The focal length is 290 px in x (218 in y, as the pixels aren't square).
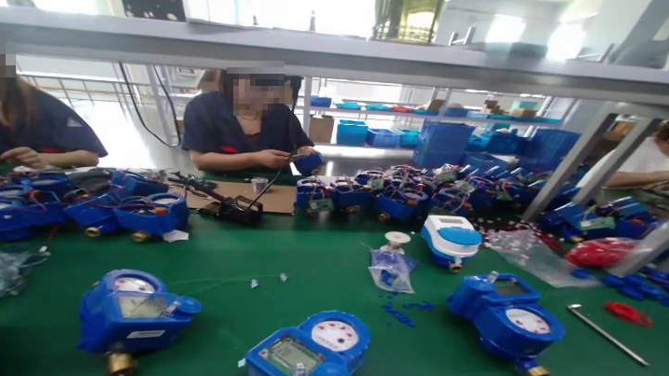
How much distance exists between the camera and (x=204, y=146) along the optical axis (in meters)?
1.222

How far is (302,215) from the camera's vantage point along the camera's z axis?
82.5cm

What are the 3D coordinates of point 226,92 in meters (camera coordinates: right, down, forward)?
(-0.375, -0.415, 1.129)

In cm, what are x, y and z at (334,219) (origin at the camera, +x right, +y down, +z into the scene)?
(0.2, 11.7, 80.9)

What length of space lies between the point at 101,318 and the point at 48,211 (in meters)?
0.487

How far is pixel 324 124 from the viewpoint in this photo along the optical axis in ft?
16.742

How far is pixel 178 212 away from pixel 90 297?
348 millimetres

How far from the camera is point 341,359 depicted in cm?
25.1

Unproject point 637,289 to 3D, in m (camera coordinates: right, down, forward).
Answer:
(0.693, 0.303, 0.625)

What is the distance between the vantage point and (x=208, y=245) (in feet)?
2.242

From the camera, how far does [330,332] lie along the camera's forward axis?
1.034 ft

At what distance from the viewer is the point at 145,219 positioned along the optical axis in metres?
0.622

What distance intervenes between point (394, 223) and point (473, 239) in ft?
0.820

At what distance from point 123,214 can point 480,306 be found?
73.8 cm

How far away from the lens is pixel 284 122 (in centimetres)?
135.2

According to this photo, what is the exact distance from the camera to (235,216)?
80.8cm

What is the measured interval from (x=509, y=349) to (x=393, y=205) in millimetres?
539
